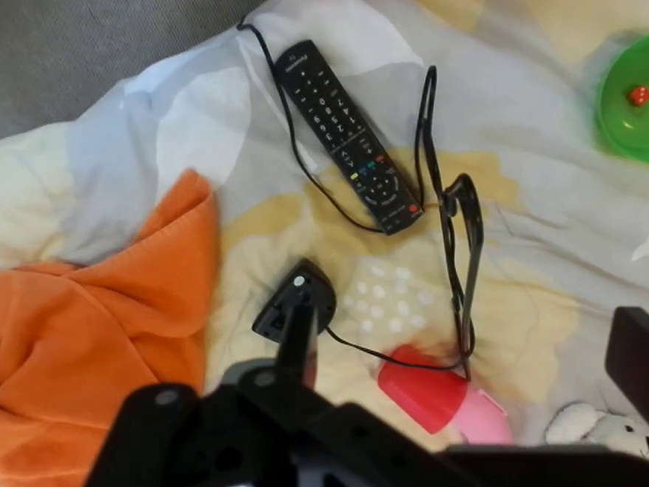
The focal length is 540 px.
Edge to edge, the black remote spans 1.9 inches.
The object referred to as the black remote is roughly 8.3 inches long.
